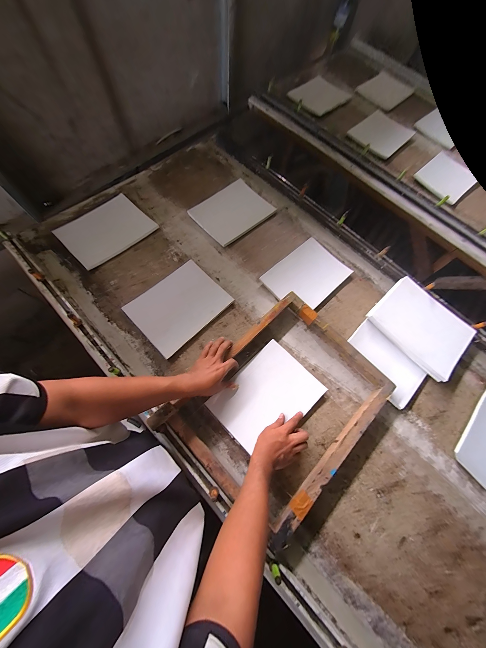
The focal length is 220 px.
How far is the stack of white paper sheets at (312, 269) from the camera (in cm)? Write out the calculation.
Edges: (279, 299), (329, 251)
Actual size ≈ 23.6 cm
Size in the image = √((329 − 279)² + (299 − 251)²) = 69 px
Depth = focal length × actual size / size in the image = 220 × 23.6 / 69 = 75.2 cm
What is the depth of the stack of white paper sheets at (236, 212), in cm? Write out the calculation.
Edges: (187, 211), (275, 208)
Actual size ≈ 33.1 cm
Size in the image = √((275 − 187)² + (211 − 208)²) = 88 px
Depth = focal length × actual size / size in the image = 220 × 33.1 / 88 = 82.8 cm
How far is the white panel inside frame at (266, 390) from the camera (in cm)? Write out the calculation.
Edges: (229, 434), (302, 365)
Actual size ≈ 27.4 cm
Size in the image = √((302 − 229)² + (434 − 365)²) = 100 px
Depth = focal length × actual size / size in the image = 220 × 27.4 / 100 = 60.3 cm
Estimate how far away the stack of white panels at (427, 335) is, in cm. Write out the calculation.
Edges: (382, 297), (460, 359)
Actual size ≈ 31.5 cm
Size in the image = √((460 − 382)² + (359 − 297)²) = 100 px
Depth = focal length × actual size / size in the image = 220 × 31.5 / 100 = 69.3 cm
